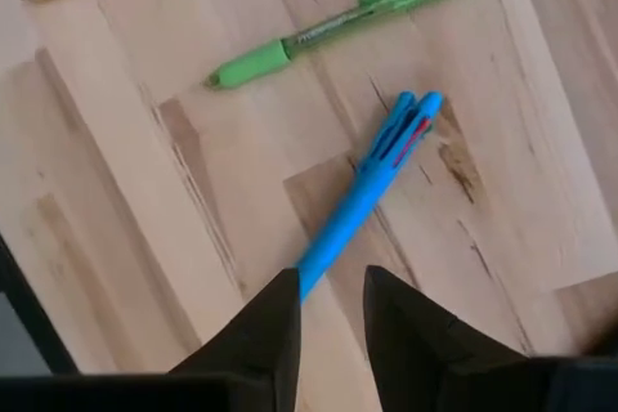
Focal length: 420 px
Would you say the blue pen seen at column 406, row 126 is left or right of the gripper?
right
Would you say the green pen seen at column 234, row 74 is left or right of the gripper?
left
Tell me whether the blue pen seen at column 406, row 126 is above or below the gripper axis in the wrist view, and how far. Answer in inches. No need to be exact. Number only. Positive means up.
1
Looking through the gripper camera, what's the vertical distance between the gripper's aim line and the green pen seen at column 234, row 74? Answer in inches. No need to be exact. Number only. Positive means up.
2
